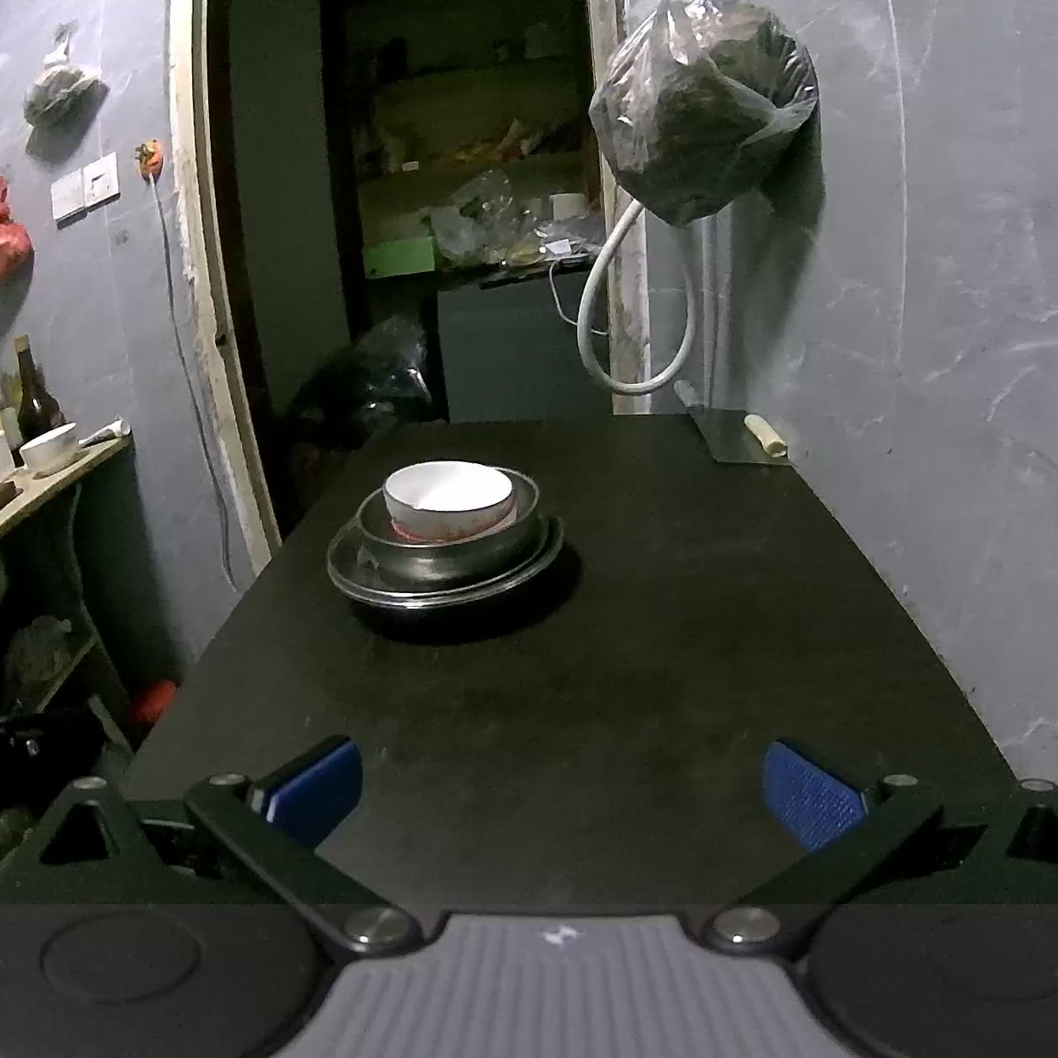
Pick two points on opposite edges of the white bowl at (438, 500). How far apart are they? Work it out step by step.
Actual span ~ 8.3 cm
Edge pixels: (386, 500), (514, 500)
Span in the image = 514 - 386 = 128 px
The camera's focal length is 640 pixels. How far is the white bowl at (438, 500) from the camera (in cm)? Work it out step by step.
Distance from the camera = focal length * actual span / span in the image = 640 * 8.3 / 128 = 41.5 cm
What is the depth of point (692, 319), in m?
0.843
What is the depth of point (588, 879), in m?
0.238
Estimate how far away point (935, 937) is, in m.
0.046
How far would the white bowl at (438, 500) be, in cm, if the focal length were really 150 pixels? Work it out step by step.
Distance from the camera = focal length * actual span / span in the image = 150 * 8.3 / 128 = 9.7 cm
